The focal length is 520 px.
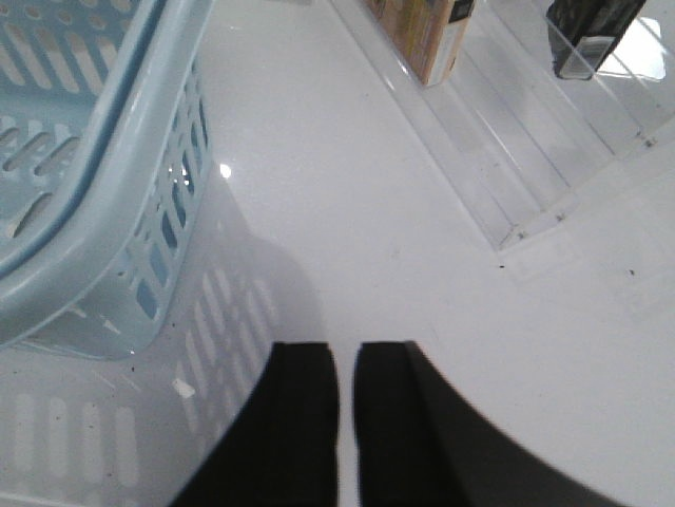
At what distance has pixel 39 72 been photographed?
1.147ft

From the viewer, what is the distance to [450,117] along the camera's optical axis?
402 millimetres

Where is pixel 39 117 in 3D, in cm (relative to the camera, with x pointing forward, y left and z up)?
(37.5, 21.1, 8.8)

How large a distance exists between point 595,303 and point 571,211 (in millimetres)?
68

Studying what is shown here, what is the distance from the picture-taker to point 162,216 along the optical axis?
269 millimetres

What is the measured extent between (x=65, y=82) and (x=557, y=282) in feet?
1.169

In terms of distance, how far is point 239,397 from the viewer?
0.309 metres

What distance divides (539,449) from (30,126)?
0.398 metres

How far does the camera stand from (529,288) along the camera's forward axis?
34.6cm

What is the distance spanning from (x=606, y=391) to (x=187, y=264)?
27.5cm

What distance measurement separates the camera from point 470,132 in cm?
39.7

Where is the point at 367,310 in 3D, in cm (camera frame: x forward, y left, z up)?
(33.5, -2.2, -4.4)

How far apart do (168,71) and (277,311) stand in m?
0.188

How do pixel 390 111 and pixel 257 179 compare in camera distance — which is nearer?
pixel 257 179

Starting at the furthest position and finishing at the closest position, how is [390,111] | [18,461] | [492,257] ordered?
[390,111] > [492,257] > [18,461]

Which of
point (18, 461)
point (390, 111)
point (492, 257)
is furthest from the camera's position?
point (390, 111)

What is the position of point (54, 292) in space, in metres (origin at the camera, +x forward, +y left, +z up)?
(0.144, 0.077, -0.014)

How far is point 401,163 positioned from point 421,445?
1.039 ft

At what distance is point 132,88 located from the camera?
0.553ft

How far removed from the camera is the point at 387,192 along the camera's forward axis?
37.2 cm

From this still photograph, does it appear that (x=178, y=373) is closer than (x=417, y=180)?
Yes

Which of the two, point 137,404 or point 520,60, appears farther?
point 520,60

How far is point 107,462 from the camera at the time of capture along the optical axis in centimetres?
29.2
